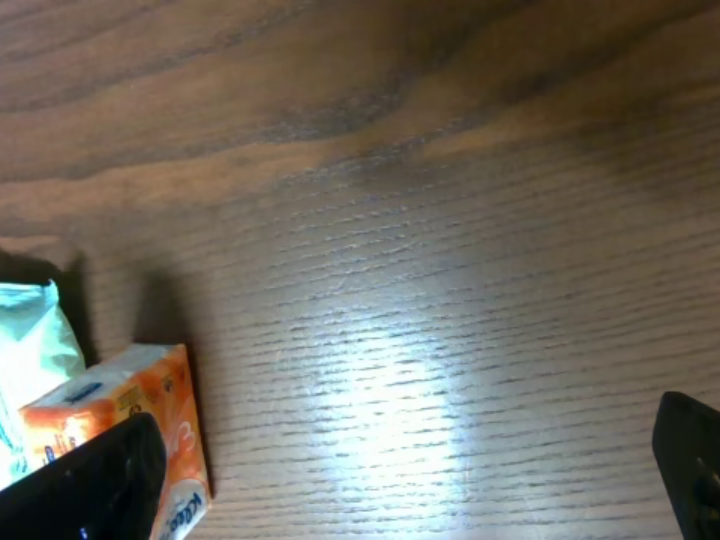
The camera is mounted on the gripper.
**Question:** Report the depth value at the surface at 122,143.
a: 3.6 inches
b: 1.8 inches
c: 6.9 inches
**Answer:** c

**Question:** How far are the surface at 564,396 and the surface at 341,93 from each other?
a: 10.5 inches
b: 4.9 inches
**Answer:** b

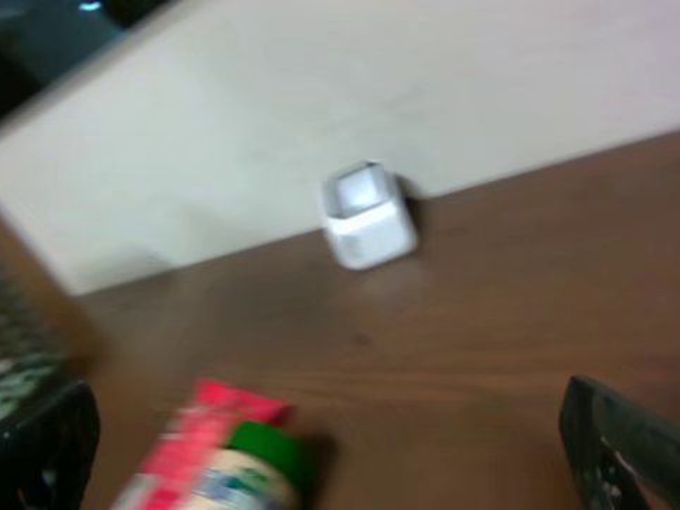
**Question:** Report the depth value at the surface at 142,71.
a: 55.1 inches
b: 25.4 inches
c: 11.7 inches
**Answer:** b

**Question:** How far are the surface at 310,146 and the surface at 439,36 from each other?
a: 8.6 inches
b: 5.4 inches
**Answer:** a

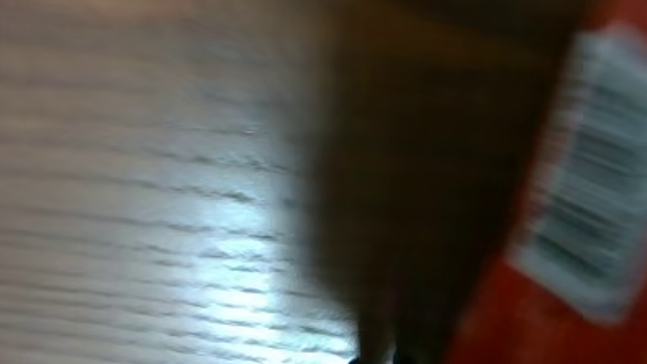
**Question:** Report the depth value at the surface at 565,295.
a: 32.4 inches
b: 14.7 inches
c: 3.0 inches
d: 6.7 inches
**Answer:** c

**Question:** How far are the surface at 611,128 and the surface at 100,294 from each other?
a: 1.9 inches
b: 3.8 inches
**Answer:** b

